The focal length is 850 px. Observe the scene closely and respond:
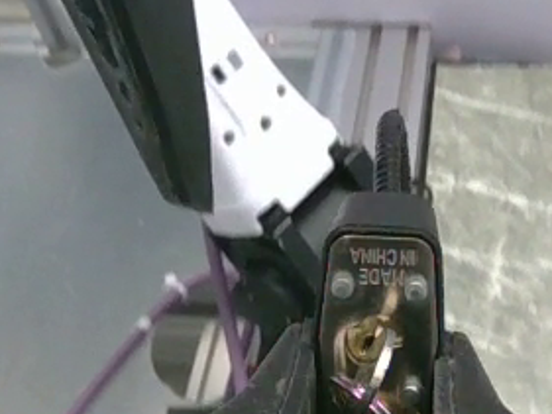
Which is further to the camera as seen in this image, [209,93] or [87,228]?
[87,228]

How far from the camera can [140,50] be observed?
0.415 feet

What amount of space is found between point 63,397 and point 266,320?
157mm

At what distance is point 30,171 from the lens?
65.4cm

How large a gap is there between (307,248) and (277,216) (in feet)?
0.065

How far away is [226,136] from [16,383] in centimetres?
25.0

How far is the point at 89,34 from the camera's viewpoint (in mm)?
125

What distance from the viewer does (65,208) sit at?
62.4cm

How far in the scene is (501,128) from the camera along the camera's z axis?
61.0 centimetres

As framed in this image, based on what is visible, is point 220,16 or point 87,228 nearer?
point 220,16

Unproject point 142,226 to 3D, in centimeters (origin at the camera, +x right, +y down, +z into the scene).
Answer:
(-8.8, 1.4, 60.1)

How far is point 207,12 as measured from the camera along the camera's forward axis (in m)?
0.368

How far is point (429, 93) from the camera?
0.650 metres

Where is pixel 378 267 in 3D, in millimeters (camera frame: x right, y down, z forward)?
(15, 9, 125)

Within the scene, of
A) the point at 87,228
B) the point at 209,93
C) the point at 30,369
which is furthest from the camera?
the point at 87,228

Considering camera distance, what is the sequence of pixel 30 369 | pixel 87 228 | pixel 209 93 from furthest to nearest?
pixel 87 228, pixel 30 369, pixel 209 93

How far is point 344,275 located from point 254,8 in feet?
2.033

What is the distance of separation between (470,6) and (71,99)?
1.050 feet

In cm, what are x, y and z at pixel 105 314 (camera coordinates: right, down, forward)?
(-10.5, 6.9, 55.8)

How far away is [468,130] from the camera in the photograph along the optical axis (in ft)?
2.014

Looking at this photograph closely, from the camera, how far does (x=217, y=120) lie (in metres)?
0.369

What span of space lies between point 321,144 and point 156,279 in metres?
0.215
